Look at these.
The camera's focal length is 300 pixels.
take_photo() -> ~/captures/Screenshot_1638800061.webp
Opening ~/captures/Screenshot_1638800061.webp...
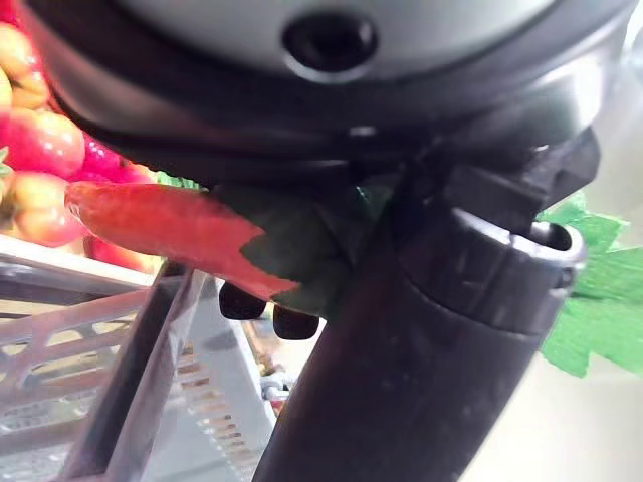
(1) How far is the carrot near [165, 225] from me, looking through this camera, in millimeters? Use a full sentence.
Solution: The carrot near [165, 225] lies at roughly 89 mm from the camera.
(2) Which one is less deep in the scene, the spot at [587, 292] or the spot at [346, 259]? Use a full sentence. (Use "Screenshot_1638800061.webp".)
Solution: Of the spot at [587, 292] and the spot at [346, 259], nearest the camera position is the spot at [346, 259].
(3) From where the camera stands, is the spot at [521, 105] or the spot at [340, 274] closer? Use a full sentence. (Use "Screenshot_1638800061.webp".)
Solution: Depth-wise, of the spot at [521, 105] and the spot at [340, 274], the nearer is the spot at [521, 105].
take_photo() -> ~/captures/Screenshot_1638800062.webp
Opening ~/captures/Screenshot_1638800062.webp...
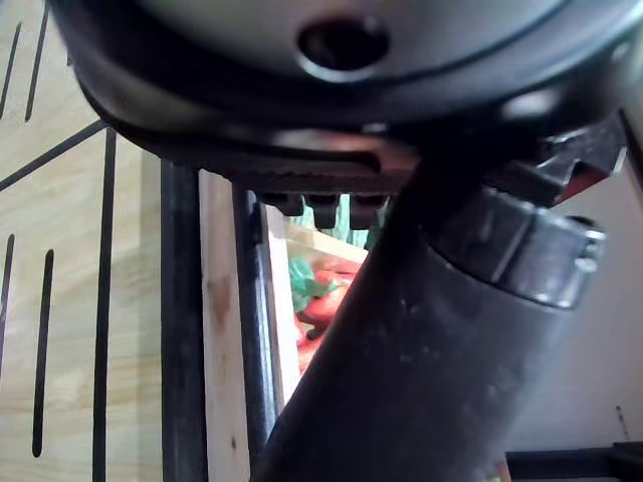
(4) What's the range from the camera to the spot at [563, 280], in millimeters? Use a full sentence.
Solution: Looking through the camera, the spot at [563, 280] is about 49 mm away.
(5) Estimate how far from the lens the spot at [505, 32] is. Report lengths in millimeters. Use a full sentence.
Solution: Seen from the camera, the spot at [505, 32] lies at a depth of 39 mm.
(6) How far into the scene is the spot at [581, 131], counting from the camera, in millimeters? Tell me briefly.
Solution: The spot at [581, 131] is at a depth of 53 mm.
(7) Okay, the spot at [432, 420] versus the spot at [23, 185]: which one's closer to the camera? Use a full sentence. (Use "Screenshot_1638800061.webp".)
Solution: Depth-wise, of the spot at [432, 420] and the spot at [23, 185], the nearer is the spot at [432, 420].
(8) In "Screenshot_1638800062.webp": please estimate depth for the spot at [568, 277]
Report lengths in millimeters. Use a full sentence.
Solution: The camera sees the spot at [568, 277] at a depth of 49 mm.
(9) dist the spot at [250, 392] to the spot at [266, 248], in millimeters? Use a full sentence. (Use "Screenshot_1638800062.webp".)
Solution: Measured in 3D, the distance from the spot at [250, 392] to the spot at [266, 248] is 95 mm.
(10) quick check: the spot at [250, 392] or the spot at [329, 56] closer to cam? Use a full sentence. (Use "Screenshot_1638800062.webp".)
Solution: Out of the spot at [250, 392] and the spot at [329, 56], closest to the camera is the spot at [329, 56].
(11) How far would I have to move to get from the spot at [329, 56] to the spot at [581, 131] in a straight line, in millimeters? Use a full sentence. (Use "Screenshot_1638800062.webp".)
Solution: The direct distance between the spot at [329, 56] and the spot at [581, 131] works out to 46 mm.
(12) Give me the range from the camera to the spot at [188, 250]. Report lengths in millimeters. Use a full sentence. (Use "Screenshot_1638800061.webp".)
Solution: The spot at [188, 250] has a depth from the camera of 85 mm.
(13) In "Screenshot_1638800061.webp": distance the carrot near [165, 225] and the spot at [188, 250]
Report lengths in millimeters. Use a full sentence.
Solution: A string stretched from the carrot near [165, 225] to the spot at [188, 250] would measure 12 mm.
